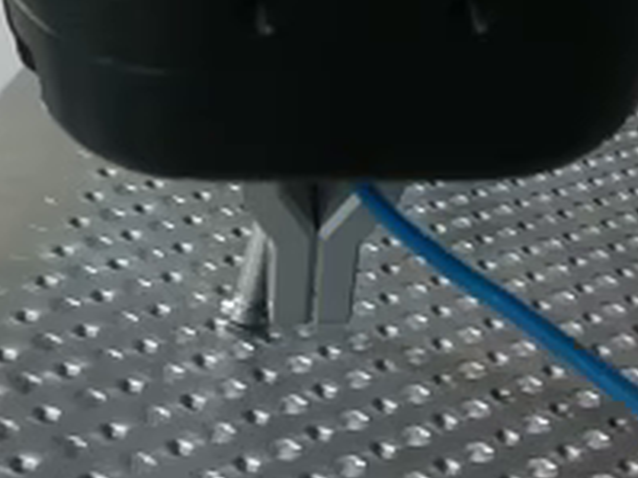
Relative to the camera, pixel (418,418) sits at a depth of 316 mm.
The Euclidean distance from pixel (418,418) to pixel (588,383) measures 74 mm.
Pixel (293,341) and pixel (286,421) are 40 mm apart.
The vector from pixel (633,213) to pixel (517,328) has a length of 137 mm.
Between pixel (286,421) and pixel (633,213), the one lying at greater depth is pixel (633,213).
